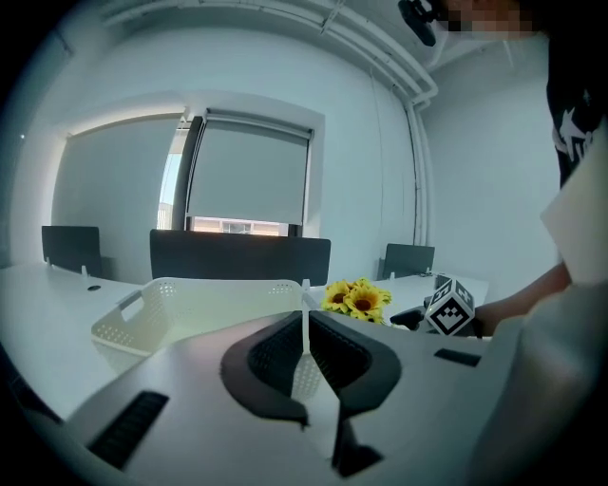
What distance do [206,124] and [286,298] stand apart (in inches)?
41.93

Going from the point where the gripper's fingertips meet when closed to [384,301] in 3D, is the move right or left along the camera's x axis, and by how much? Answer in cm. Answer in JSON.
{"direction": "right", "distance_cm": 17.0}

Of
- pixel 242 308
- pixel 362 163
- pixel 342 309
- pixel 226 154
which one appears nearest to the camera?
pixel 342 309

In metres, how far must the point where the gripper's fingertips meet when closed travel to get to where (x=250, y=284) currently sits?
0.281

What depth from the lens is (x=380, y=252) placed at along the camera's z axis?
0.962 meters

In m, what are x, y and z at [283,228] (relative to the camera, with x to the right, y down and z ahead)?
(-0.137, -0.097, 0.980)

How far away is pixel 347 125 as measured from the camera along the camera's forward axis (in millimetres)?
773

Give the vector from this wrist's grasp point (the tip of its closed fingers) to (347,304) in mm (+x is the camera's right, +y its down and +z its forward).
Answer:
(82, 75, 165)

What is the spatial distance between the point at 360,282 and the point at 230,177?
2.743 ft

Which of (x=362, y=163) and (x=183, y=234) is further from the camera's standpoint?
(x=362, y=163)

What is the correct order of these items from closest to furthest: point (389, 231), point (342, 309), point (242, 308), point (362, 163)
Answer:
point (342, 309), point (242, 308), point (362, 163), point (389, 231)

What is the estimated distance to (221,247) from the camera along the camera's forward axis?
1.694ft

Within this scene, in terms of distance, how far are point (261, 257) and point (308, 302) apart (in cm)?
35.1

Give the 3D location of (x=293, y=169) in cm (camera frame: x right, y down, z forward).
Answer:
(-6.6, -47.2, 86.6)

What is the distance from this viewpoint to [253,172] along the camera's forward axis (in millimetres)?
776

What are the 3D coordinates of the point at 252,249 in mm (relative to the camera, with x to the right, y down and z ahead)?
(-206, 28, 559)

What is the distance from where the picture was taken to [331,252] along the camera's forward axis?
2.582ft

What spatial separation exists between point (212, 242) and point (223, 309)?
0.290m

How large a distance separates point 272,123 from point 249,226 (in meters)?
0.692

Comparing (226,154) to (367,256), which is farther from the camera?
(367,256)

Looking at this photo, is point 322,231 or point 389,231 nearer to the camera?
point 322,231

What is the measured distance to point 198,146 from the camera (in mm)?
638

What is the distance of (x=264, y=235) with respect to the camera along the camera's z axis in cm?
57.2

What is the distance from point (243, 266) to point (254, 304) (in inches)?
9.59

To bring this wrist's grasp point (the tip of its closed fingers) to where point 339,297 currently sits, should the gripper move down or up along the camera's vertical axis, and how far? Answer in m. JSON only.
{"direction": "down", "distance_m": 0.079}

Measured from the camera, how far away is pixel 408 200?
42.52 inches

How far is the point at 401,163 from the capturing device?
1.025 m
